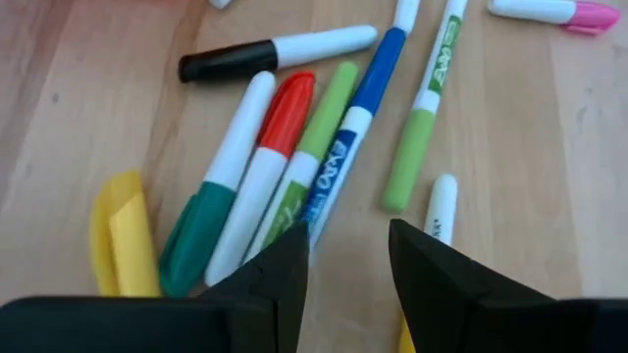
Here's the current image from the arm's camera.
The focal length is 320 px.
> When you look at this photo, can you tell me which of the two, pixel (393, 151) or pixel (212, 168), is positioned farther away from the camera that took it?
pixel (393, 151)
> Measure how far the blue marker at (319, 216) and pixel (393, 151) are from each other. Measure in metres. Roughly is fine. Number only.
0.05
> Of the two, pixel (463, 171) and pixel (228, 188), which one is farther back?
pixel (463, 171)
> Relative to the camera, is pixel (22, 35) nearer than pixel (274, 246)?
No
> What's the camera's distance to the blue marker at (319, 216)? Measure in metres. Roughly is fine. Number only.
0.12
